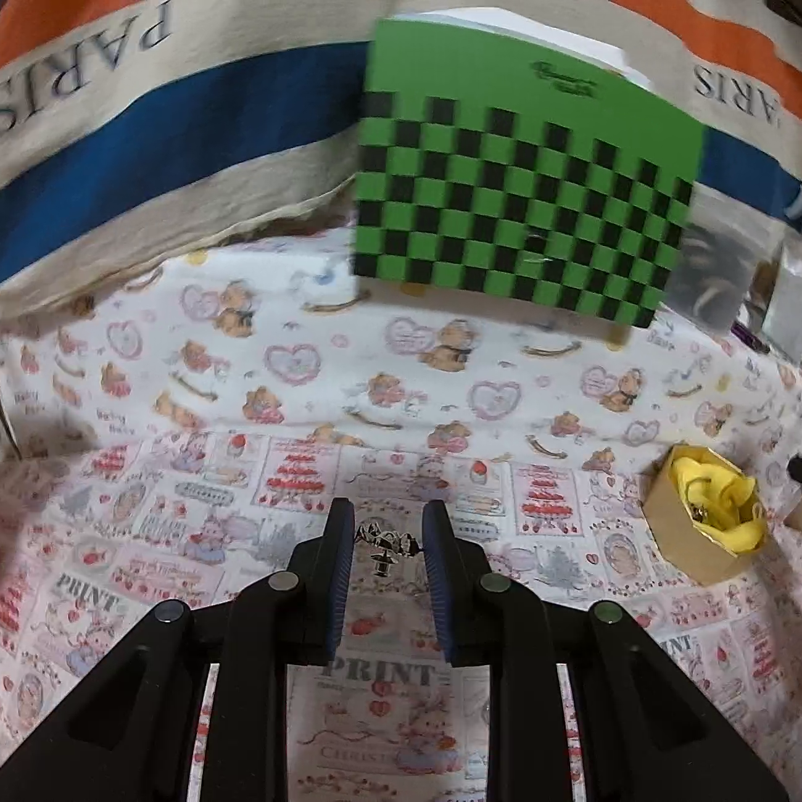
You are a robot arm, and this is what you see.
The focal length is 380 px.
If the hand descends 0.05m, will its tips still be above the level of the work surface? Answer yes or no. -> yes
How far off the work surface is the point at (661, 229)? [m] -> It's 0.201m up.
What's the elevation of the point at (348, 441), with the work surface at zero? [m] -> It's 0.017m up.
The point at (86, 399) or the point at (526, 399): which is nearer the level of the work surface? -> It's the point at (86, 399).
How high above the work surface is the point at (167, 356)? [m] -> It's 0.073m up.
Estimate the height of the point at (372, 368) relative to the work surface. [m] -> Its height is 0.078m.
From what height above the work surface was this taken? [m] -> The camera is at 0.185m.
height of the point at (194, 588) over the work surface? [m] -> Its height is 0.000m.
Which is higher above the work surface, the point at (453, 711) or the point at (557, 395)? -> It's the point at (557, 395).
